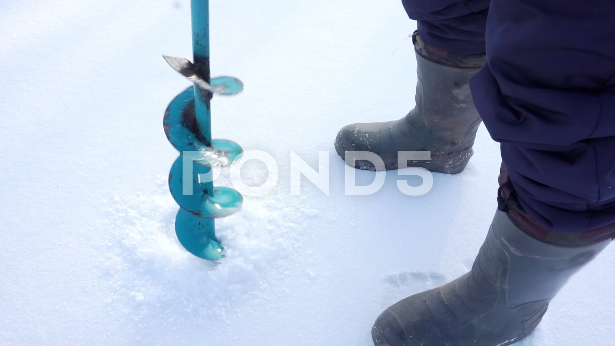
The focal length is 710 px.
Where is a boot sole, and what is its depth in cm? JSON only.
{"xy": [431, 165], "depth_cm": 154.8}
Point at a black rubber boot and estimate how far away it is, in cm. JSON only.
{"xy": [427, 119], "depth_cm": 148.7}
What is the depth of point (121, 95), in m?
1.690
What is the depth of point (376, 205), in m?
1.470
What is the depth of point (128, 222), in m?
1.373
